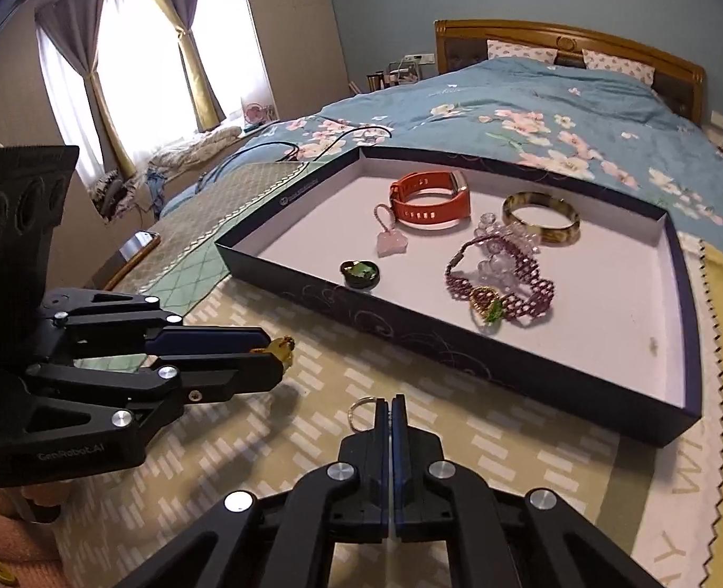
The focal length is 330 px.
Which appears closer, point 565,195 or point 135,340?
point 135,340

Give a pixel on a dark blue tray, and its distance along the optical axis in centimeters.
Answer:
(495, 369), 12.6 centimeters

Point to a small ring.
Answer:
[360, 414]

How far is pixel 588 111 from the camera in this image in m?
0.796

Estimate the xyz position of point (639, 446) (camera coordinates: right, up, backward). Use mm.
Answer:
(121, -64, -91)

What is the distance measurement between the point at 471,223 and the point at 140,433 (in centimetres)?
23.3

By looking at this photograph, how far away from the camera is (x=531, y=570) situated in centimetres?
4.4

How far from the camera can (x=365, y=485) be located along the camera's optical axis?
7.4 cm

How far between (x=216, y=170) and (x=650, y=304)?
3.521 ft

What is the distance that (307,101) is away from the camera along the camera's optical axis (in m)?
2.322

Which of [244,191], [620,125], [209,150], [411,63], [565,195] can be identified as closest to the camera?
[565,195]

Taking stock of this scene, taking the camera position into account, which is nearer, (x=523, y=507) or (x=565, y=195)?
(x=523, y=507)

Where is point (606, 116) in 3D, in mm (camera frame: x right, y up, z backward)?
(877, 698, -812)

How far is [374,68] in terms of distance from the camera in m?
2.291

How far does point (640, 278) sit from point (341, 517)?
224mm

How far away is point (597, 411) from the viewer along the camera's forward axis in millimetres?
101

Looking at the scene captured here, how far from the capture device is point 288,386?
15.7 centimetres

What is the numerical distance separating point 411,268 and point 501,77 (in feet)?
5.375

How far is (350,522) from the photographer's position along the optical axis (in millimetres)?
61
